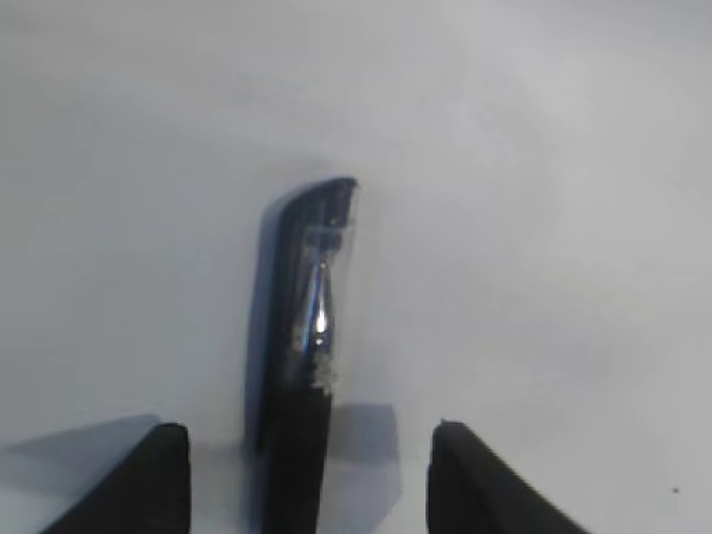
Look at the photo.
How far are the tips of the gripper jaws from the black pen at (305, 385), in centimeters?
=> ~1.6 cm
